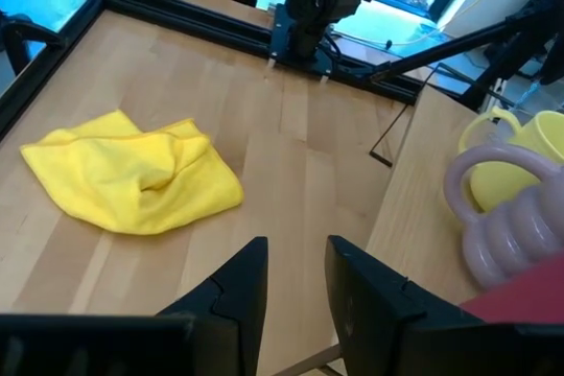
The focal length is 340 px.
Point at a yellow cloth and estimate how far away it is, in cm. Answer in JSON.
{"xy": [139, 182], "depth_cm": 35.3}
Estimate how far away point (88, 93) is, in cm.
47.8
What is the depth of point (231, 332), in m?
0.051
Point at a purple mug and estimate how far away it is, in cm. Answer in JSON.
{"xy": [538, 224], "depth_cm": 23.4}
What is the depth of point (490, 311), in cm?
22.5
